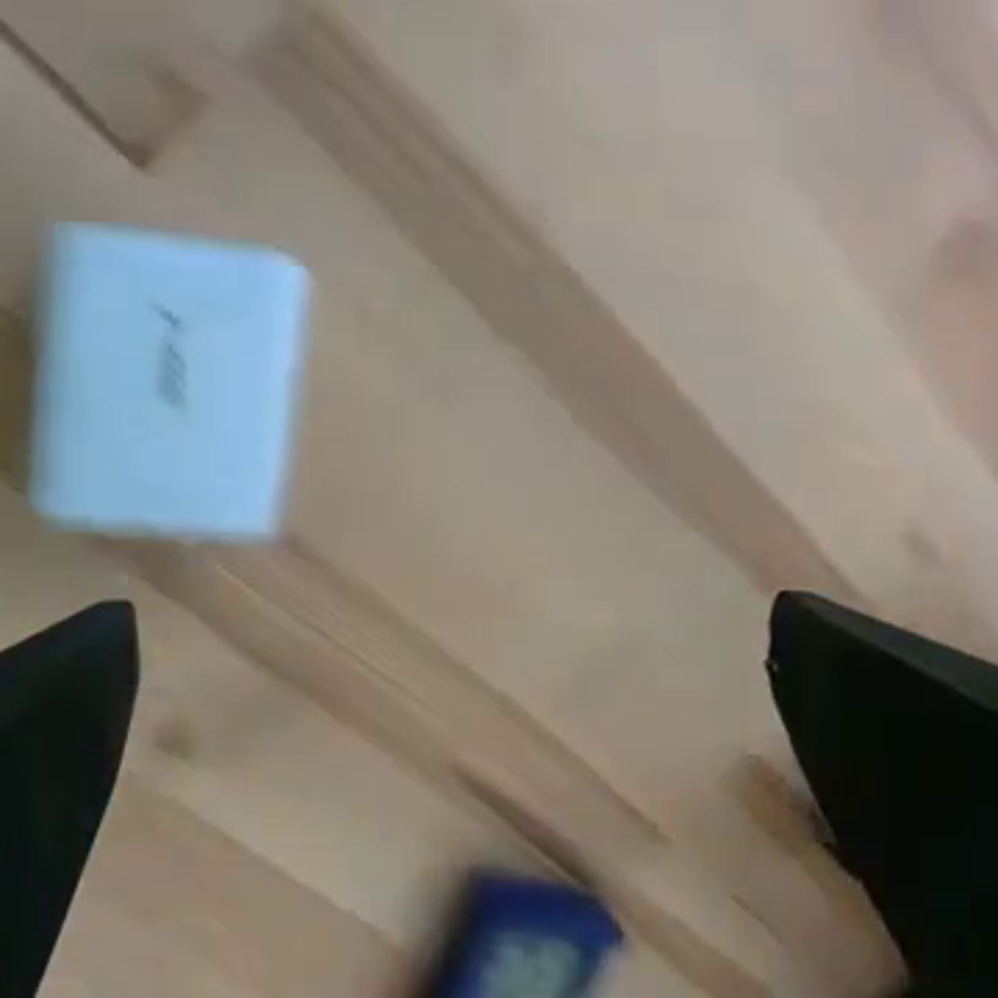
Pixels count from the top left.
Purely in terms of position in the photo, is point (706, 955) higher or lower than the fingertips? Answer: lower
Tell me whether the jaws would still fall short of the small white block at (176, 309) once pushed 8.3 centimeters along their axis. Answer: no
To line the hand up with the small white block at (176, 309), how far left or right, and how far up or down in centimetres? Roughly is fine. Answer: left by 4 / up by 3
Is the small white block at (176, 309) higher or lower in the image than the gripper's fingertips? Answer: higher
